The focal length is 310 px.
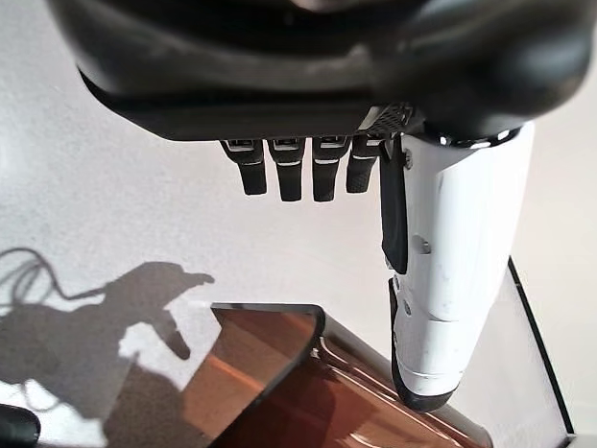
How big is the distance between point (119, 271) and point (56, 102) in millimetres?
323

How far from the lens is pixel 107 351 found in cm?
46.4

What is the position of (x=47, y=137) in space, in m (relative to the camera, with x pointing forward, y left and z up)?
(0.516, 0.416, 0.144)

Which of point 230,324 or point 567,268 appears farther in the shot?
point 567,268

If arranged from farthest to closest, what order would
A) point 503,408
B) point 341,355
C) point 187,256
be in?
point 503,408 → point 187,256 → point 341,355

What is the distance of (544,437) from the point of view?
3.741 feet

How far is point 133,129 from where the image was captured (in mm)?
607

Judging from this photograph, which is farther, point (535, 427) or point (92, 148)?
point (535, 427)

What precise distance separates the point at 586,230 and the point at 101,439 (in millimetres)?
1571

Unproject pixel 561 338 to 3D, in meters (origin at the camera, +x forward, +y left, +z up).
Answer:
(1.264, -1.102, -0.480)

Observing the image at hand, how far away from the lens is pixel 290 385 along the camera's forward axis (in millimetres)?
257

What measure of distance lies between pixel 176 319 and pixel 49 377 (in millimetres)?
173

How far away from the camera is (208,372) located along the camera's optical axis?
532 millimetres

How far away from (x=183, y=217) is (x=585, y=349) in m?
1.574

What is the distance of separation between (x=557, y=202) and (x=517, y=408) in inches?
31.67

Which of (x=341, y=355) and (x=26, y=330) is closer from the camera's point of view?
(x=341, y=355)

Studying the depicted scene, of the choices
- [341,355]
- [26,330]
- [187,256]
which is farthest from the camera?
[187,256]

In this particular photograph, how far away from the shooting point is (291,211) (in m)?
0.765

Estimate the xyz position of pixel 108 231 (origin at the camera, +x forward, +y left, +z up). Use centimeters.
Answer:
(51.9, 31.5, -1.3)

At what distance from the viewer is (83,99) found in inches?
22.59

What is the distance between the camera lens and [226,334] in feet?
1.870

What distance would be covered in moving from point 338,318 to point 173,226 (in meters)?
0.425

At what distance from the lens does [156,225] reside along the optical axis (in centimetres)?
56.7
